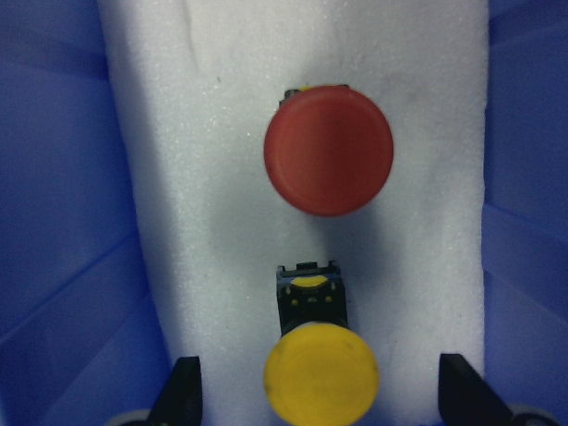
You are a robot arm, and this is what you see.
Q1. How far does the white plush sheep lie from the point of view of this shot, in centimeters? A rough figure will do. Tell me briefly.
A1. The camera can't see the white plush sheep from here.

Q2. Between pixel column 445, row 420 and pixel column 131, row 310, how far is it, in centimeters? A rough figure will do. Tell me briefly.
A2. Approximately 14 centimetres.

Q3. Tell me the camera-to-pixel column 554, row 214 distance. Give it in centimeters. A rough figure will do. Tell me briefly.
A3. The depth is 16 centimetres.

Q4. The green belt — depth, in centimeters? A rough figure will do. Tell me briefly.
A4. The camera can't see the green belt from here.

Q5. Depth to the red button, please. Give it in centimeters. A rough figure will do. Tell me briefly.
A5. Close to 12 centimetres.

